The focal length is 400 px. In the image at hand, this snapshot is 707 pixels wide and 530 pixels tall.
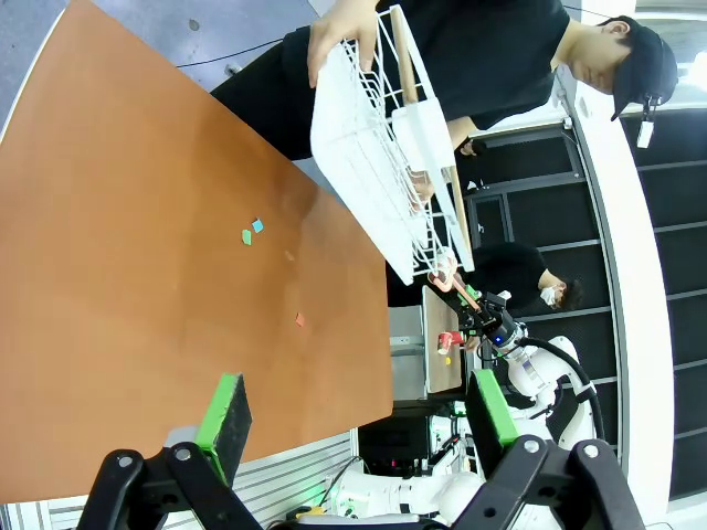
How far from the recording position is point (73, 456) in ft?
1.01

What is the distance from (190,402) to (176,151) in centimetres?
35.1

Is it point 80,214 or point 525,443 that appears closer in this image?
point 525,443

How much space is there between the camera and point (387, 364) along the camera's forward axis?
1.21 metres

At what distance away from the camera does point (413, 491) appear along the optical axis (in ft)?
3.02

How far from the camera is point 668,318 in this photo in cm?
240.8

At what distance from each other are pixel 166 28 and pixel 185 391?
5.602 feet

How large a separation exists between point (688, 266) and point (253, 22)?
12.010 ft

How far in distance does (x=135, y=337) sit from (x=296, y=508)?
1.937 ft

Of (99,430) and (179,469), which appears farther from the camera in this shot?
(99,430)

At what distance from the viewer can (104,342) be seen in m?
0.38

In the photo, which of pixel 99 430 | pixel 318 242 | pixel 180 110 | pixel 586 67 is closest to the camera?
pixel 99 430

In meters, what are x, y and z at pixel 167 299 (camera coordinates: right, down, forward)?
(-0.240, 0.037, 0.480)

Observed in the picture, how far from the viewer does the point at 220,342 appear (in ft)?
1.84

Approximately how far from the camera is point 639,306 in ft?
8.32

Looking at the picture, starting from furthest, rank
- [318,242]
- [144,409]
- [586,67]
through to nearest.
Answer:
[318,242], [586,67], [144,409]

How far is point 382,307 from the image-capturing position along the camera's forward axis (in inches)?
48.98

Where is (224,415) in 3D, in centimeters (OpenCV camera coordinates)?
(-4.1, 4.7, 11.9)

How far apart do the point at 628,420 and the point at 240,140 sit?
10.463 ft

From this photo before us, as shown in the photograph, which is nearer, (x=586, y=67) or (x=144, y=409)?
(x=144, y=409)

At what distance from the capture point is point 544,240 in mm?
3064

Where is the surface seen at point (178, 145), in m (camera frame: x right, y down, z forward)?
(-0.255, -0.183, 0.527)

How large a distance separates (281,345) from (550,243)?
2944 millimetres
